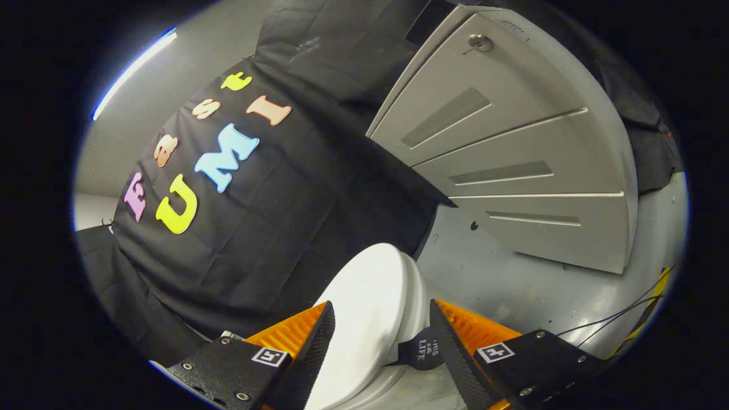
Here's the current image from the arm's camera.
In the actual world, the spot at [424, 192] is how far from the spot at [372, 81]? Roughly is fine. 810 millimeters
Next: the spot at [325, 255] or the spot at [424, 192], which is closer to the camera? the spot at [325, 255]
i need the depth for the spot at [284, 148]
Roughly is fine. 1055 millimeters
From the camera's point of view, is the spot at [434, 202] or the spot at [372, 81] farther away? the spot at [434, 202]
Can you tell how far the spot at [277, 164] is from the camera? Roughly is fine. 1039 millimeters
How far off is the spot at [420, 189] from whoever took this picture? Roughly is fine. 1256 millimeters
